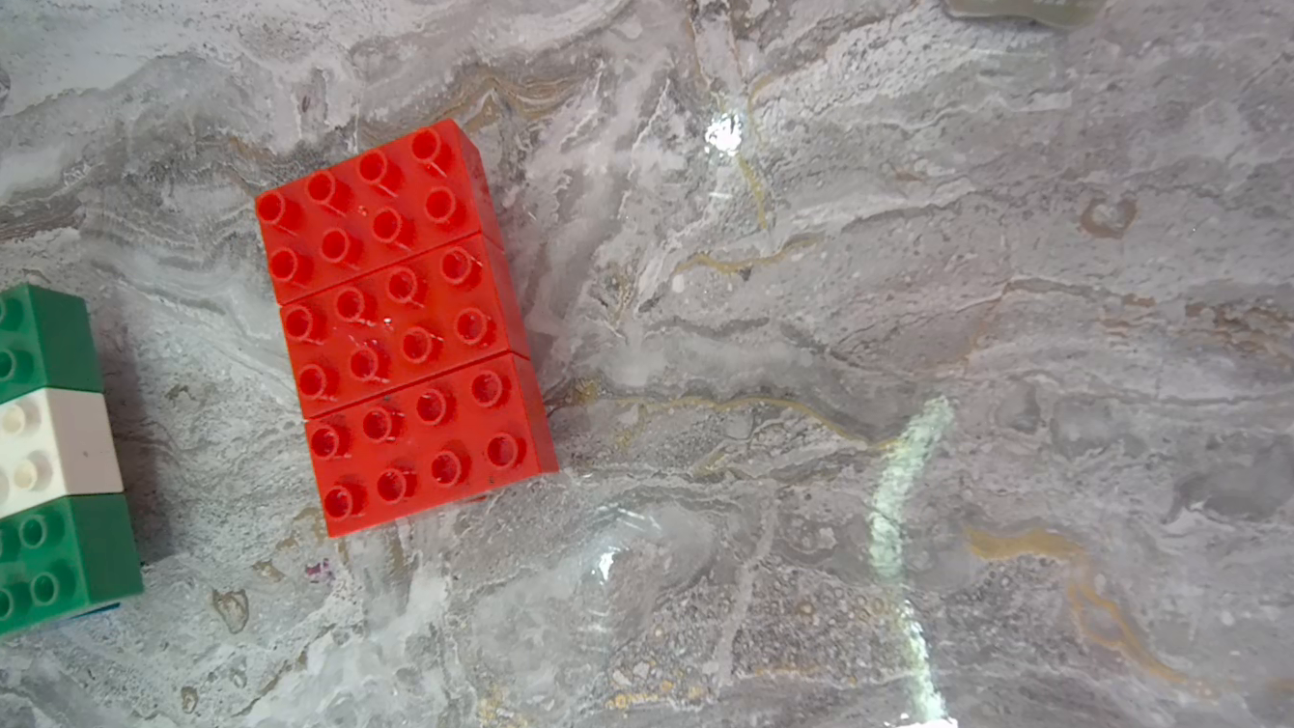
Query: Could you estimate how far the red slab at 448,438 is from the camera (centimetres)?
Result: The camera is separated from the red slab at 448,438 by 17.8 cm.
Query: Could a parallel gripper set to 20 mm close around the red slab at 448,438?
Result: nope
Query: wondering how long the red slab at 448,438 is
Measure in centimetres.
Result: The estimated length of the red slab at 448,438 is 6.6 cm.
